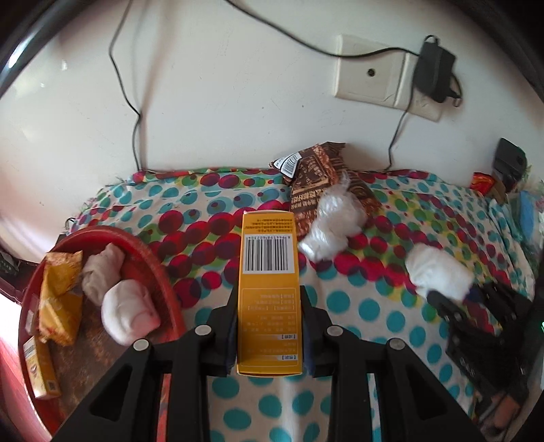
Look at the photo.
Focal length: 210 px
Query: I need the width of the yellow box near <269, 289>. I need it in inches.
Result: 1.2 inches
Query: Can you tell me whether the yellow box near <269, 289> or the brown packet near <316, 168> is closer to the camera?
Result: the yellow box
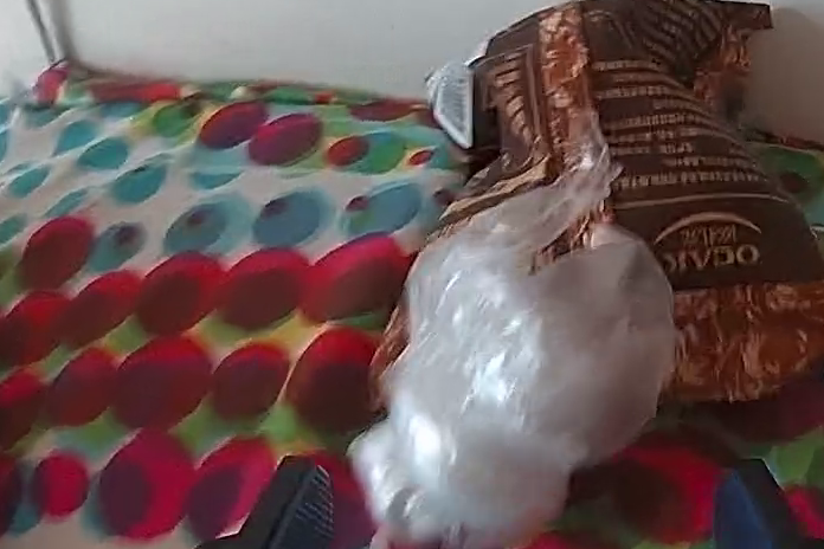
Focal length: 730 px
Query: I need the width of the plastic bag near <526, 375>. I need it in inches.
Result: 1.9 inches
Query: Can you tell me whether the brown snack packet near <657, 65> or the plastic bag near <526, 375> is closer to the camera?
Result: the plastic bag
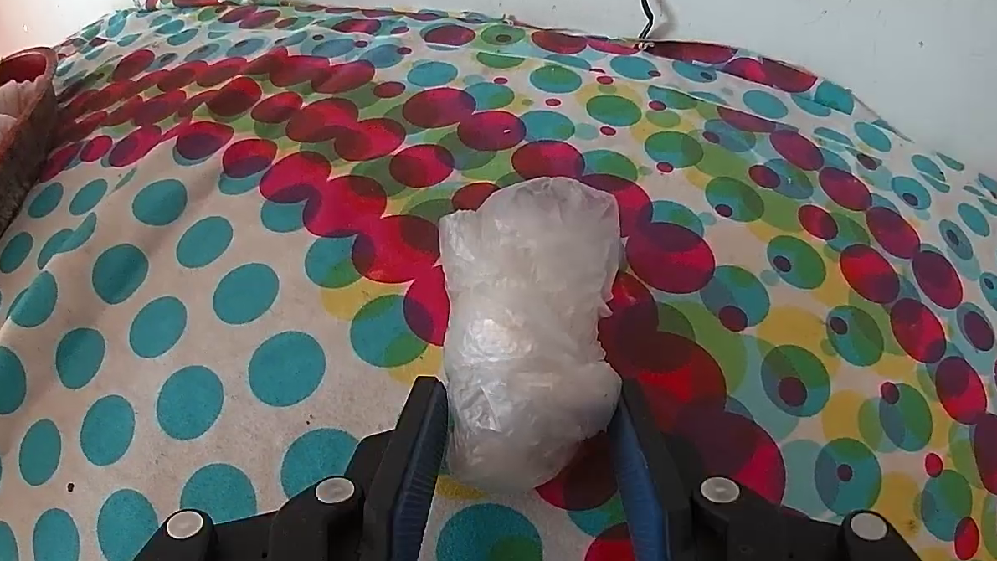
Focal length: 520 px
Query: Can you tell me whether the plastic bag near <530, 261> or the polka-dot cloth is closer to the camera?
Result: the plastic bag
